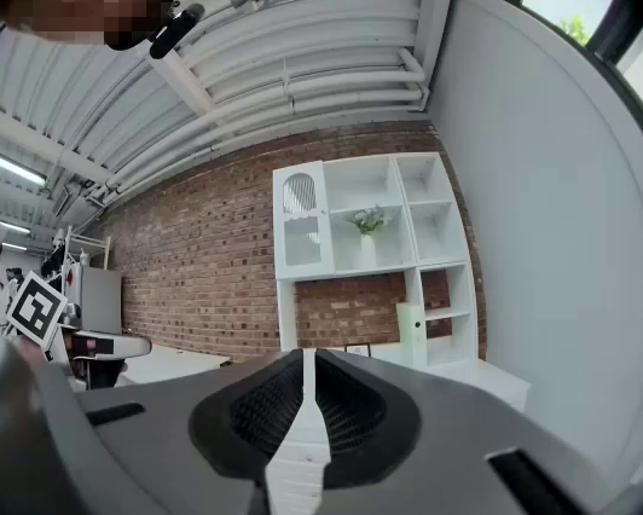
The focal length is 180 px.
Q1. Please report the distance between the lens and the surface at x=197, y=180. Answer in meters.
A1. 1.55 meters

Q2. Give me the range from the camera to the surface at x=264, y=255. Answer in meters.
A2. 1.29 meters

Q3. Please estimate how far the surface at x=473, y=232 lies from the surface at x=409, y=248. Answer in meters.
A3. 0.68 meters

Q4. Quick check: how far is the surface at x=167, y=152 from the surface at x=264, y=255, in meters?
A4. 1.53 meters

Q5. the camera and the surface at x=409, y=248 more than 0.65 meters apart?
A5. Yes

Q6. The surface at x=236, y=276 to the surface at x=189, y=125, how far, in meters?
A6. 1.34 meters

